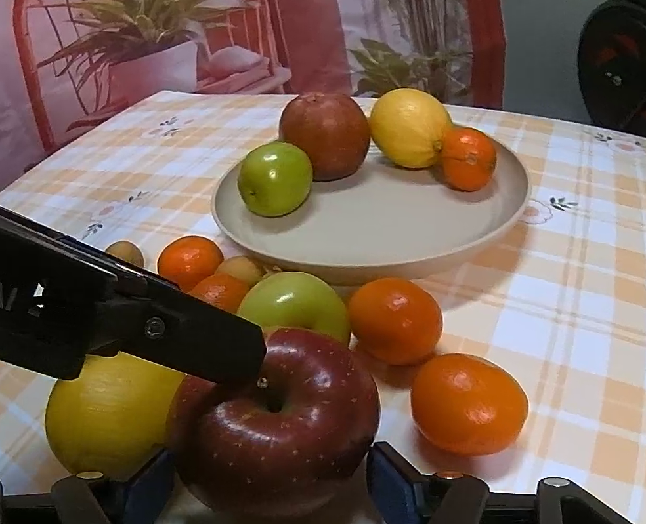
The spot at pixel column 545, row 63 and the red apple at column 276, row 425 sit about 154.7 centimetres from each other.
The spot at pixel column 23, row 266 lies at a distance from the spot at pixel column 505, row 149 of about 30.5 centimetres.
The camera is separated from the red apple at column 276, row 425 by 11.4 centimetres.
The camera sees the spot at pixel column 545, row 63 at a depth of 131.9 centimetres.
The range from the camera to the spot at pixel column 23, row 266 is 6.4 centimetres.
